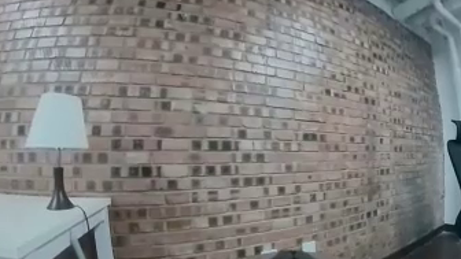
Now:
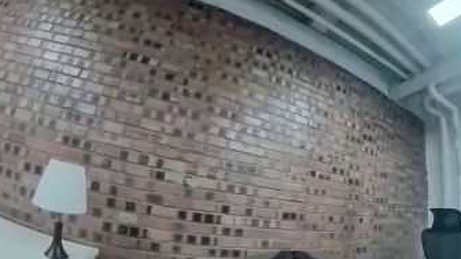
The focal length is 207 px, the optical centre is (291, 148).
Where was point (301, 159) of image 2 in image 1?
[313, 77]
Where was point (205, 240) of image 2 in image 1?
[225, 169]
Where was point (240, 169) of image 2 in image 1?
[252, 90]
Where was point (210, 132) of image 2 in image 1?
[213, 54]
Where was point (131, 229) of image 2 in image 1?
[142, 169]
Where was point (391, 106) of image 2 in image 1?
[396, 26]
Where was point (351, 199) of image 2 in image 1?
[369, 119]
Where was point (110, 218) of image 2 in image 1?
[118, 162]
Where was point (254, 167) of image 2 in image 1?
[266, 88]
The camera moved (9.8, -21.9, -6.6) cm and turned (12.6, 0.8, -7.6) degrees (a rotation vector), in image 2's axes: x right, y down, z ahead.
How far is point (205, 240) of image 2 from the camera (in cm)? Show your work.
In image 1: (225, 169)
Lens distortion: too large to triangulate
Estimated depth ~ 99.8 cm
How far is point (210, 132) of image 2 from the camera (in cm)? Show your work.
In image 1: (213, 54)
Lens distortion: too large to triangulate
Estimated depth ~ 112.6 cm
